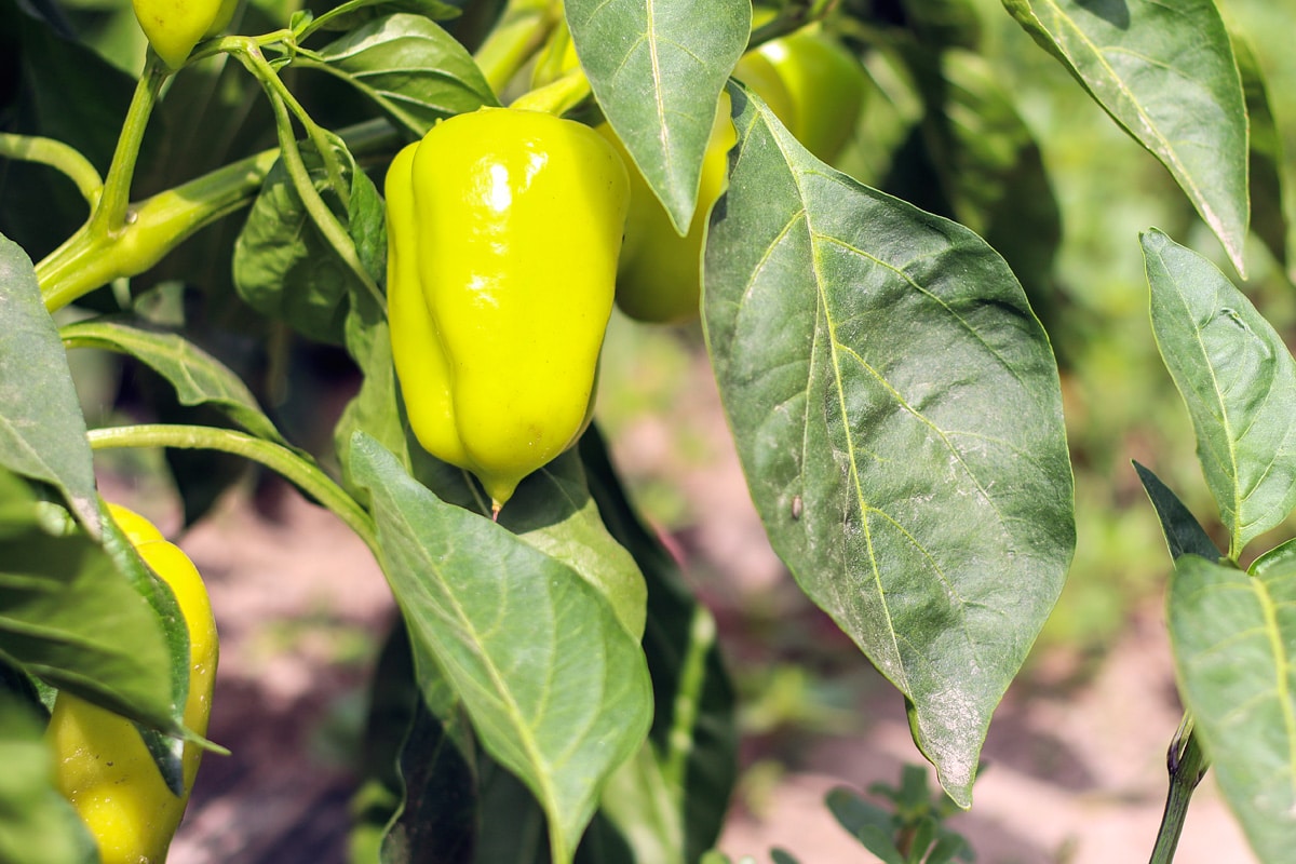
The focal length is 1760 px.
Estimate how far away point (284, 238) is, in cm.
42.2
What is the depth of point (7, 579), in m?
0.333
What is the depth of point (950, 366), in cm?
39.4
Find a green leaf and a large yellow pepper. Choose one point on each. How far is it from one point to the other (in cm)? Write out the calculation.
Green leaf: at (890, 427), depth ~ 39.1 cm
Large yellow pepper: at (503, 286), depth ~ 38.5 cm
Offset across the image ~ 9.1 cm
Depth offset = 39.1 - 38.5 = 0.6 cm
Distance = sqrt(offset across the image**2 + depth offset**2) = sqrt(9.1**2 + 0.6**2) = 9.1 cm
